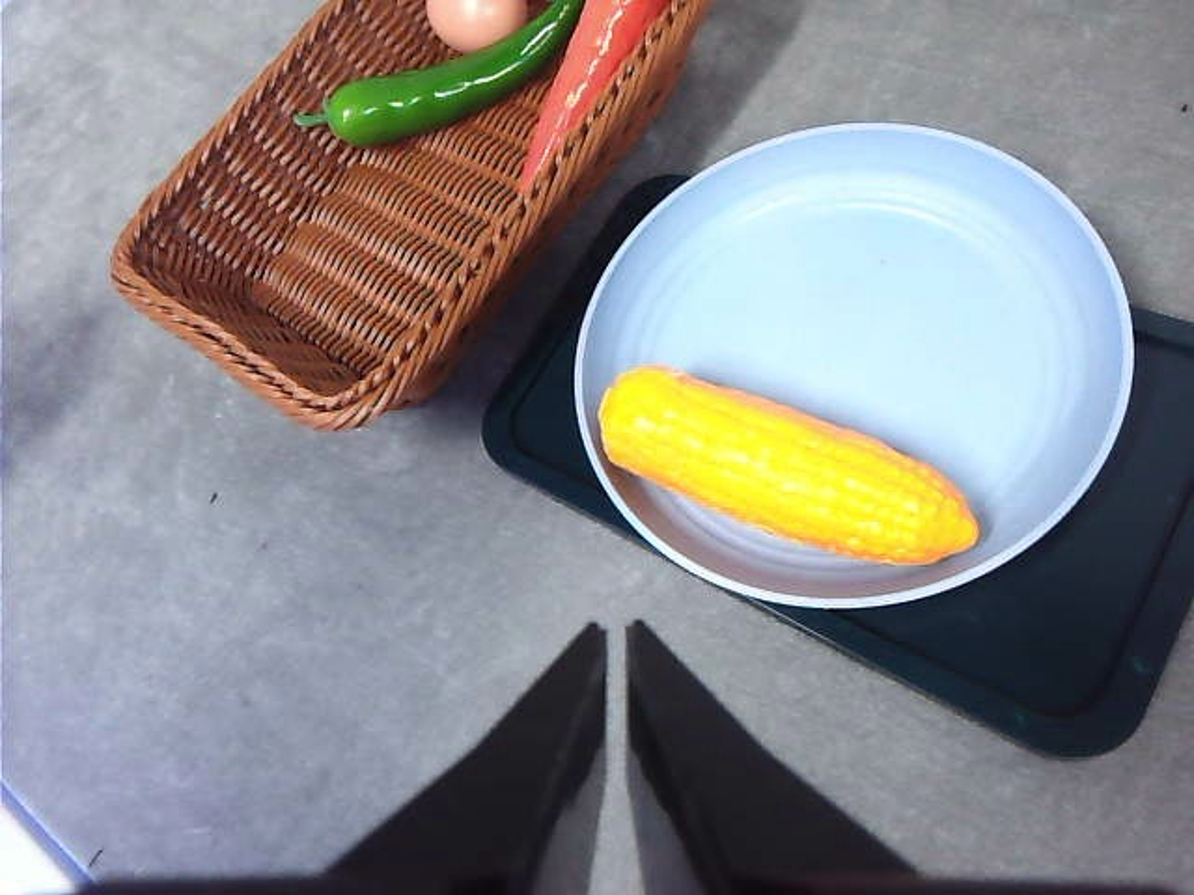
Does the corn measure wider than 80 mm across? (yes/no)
No.

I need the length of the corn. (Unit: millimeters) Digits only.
135

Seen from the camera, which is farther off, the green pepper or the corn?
green pepper

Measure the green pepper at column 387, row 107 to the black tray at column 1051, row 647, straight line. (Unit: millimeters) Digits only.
369

